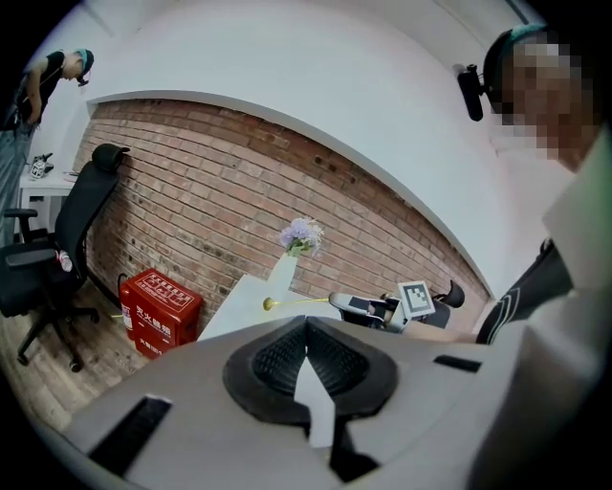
Q1. At which pixel can you see the spoon, and how far away, in m?
A1. 293,302, 0.609 meters

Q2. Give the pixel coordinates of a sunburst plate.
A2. No sunburst plate visible

